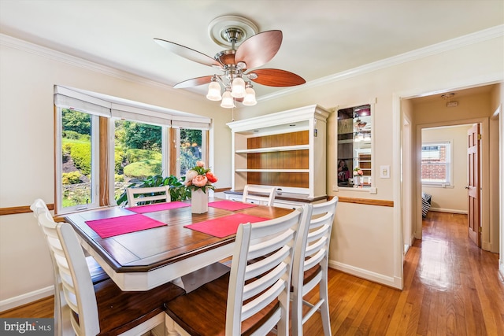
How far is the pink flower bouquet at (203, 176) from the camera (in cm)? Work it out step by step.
Endpoints: (184, 180), (217, 180)
Actual size ≈ 27.3 cm
Apparent size = 217 − 184 = 33 px
Focal length ≈ 220 px
Distance = focal length × actual size / apparent size = 220 × 27.3 / 33 = 182.0 cm
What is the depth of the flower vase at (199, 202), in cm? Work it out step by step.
Endpoints: (199, 188), (199, 214)
Actual size ≈ 21.2 cm
Apparent size = 214 − 188 = 26 px
Distance = focal length × actual size / apparent size = 220 × 21.2 / 26 = 179.4 cm
